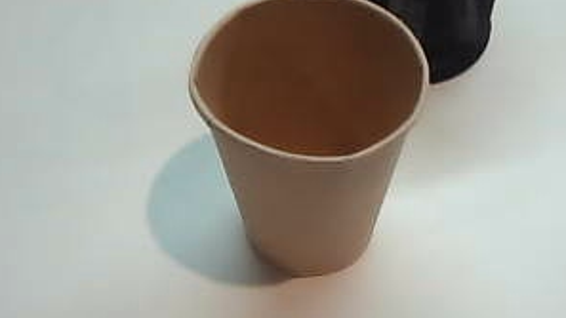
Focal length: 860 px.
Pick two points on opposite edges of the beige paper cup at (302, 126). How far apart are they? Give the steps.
Physical span ~ 7.0 cm
Endpoints: (190, 83), (395, 162)
Span in pixels = sqrt((395 - 190)**2 + (162 - 83)**2) = 220 px
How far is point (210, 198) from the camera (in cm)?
35.7
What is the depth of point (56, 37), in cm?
40.7
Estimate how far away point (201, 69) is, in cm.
28.2
